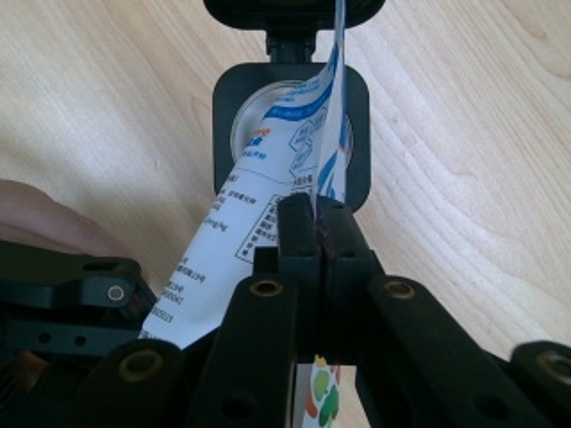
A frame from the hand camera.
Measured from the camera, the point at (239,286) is 7.4 cm away.
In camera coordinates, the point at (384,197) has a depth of 26.7 cm.
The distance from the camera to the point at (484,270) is 27.2 cm.
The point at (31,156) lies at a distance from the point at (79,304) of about 18.6 cm.
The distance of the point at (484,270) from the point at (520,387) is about 23.8 cm.
